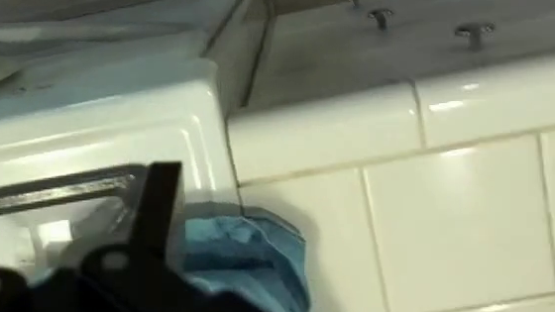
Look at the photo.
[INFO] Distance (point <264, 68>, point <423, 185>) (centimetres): 27.1
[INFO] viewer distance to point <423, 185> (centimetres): 47.3
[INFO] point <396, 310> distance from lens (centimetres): 49.8
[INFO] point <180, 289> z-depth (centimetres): 10.8
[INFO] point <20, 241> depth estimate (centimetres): 50.0
